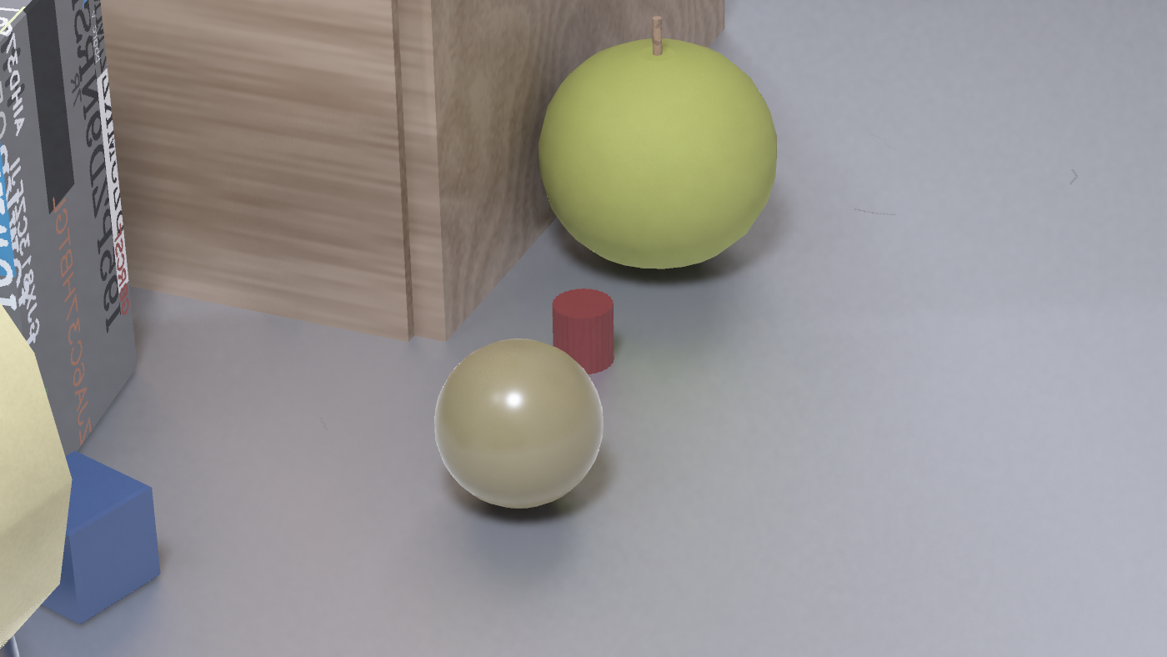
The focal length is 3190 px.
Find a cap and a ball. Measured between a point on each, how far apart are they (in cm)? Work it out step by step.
Cap: pixel (584, 328), depth ≈ 80.0 cm
Ball: pixel (518, 423), depth ≈ 72.9 cm
Gap across the image ≈ 2.7 cm
Depth gap = 80.0 − 72.9 = 7.1 cm
Total distance = √(gap across the image² + depth gap²) = √(2.7² + 7.1²) = 7.6 cm
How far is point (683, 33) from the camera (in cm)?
95.1
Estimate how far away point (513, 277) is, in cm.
85.1
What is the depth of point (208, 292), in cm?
84.1
